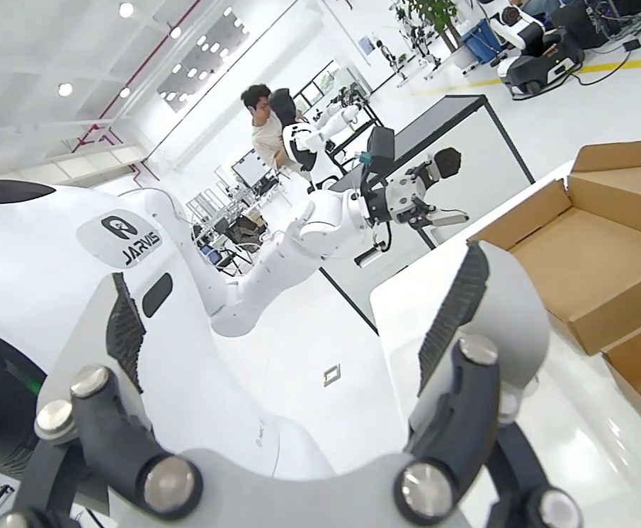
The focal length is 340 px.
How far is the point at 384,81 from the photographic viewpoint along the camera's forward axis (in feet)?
16.36

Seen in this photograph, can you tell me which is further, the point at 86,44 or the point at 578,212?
the point at 86,44

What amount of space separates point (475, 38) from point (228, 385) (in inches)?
196.02

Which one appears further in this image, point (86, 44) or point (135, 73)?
point (135, 73)

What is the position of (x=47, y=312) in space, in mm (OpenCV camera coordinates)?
(-208, 37, 246)

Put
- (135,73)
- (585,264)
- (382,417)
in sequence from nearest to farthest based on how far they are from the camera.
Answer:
(585,264) → (382,417) → (135,73)

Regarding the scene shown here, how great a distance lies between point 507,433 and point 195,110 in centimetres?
650.6

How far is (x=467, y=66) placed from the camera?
4.32 metres

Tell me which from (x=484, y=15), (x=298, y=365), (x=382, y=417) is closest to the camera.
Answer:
(x=382, y=417)

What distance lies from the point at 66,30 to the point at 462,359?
5.60m

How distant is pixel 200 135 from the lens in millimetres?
5728

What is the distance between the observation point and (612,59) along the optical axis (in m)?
2.77

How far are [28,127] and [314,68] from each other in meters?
4.22

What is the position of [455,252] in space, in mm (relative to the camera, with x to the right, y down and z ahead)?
(327, -27, 858)

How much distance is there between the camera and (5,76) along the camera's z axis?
11.727ft

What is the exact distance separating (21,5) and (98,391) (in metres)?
5.02

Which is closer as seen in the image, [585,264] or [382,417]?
[585,264]

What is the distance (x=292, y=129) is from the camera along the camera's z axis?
2.01 meters

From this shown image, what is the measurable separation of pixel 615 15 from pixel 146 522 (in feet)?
15.39

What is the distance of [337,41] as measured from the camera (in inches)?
202.12

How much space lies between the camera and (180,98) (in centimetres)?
571.2

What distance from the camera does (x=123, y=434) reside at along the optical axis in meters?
0.07

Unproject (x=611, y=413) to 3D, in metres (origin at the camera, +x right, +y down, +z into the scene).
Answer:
(0.331, 0.171, 0.385)
